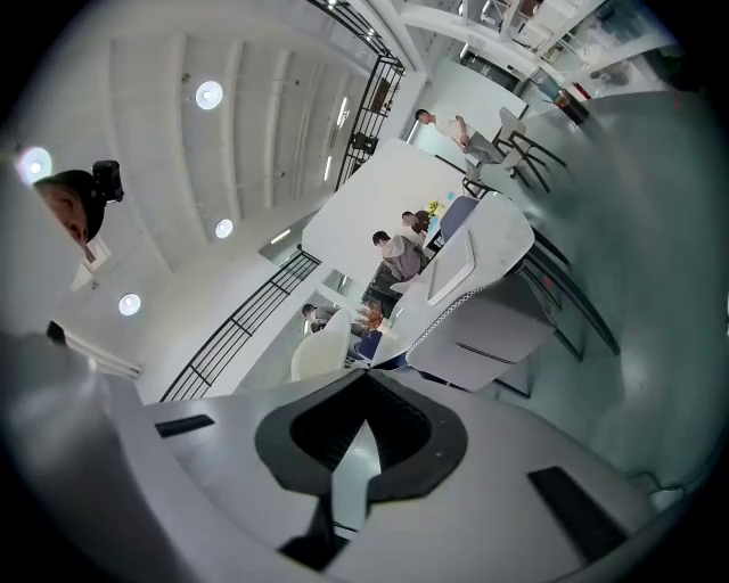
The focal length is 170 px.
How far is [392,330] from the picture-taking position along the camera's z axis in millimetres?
1135

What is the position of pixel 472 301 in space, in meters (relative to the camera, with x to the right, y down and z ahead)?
(0.233, 0.030, 0.345)

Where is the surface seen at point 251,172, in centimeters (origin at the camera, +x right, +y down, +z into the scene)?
(-366.8, -366.6, 428.6)

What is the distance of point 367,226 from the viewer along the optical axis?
12.426 ft

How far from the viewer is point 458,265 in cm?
62.5

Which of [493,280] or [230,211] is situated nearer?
[493,280]

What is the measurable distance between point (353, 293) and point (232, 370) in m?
3.994

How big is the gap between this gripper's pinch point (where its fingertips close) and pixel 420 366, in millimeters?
447

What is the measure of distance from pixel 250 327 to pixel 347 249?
324.0 cm

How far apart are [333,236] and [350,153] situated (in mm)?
2752

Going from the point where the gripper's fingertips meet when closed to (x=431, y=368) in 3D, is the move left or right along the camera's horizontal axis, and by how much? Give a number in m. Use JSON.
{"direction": "right", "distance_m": 0.203}

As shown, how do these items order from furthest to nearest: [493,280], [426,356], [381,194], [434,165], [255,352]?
[255,352] > [381,194] > [434,165] > [426,356] > [493,280]

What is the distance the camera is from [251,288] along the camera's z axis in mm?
4303

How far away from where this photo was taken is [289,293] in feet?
15.163

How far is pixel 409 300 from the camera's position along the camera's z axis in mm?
1160

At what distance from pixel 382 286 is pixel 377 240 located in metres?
1.923

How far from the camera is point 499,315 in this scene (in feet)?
1.165

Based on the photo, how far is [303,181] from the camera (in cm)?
607.9

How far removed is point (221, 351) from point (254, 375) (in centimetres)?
101.3

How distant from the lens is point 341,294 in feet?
17.906

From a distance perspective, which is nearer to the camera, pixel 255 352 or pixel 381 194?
pixel 381 194

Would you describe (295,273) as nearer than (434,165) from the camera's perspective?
No

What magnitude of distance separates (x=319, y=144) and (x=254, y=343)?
7091mm

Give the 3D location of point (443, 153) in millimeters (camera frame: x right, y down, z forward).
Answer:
(1953, -3406, 3503)

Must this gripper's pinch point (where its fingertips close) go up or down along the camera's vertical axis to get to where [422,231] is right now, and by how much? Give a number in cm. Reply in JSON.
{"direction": "up", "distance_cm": 110.8}

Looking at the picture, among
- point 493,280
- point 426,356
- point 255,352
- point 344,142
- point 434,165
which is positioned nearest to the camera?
point 493,280

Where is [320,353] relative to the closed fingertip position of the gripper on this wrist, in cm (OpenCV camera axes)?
(-4.5, 2.2, 7.9)
